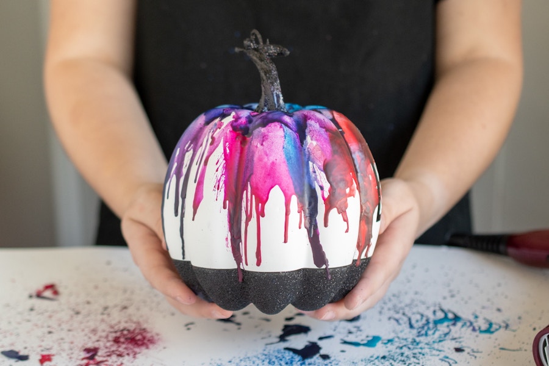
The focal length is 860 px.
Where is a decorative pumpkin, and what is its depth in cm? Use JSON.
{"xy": [272, 201], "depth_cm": 68.3}
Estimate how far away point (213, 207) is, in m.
0.696
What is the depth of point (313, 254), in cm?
70.2
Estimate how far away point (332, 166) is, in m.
0.697
